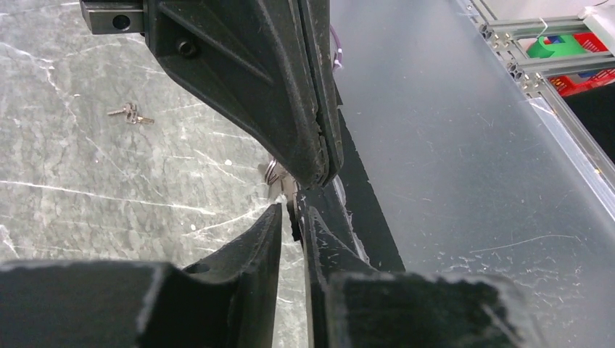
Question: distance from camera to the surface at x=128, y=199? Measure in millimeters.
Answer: 421mm.

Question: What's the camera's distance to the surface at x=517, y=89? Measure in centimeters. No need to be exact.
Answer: 62cm.

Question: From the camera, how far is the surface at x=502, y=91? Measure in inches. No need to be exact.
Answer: 24in.

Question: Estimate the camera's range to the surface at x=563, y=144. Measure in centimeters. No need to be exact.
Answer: 57cm.

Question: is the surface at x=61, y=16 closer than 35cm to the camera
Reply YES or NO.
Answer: NO.

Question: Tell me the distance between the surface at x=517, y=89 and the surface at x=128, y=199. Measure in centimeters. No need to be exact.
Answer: 73cm.

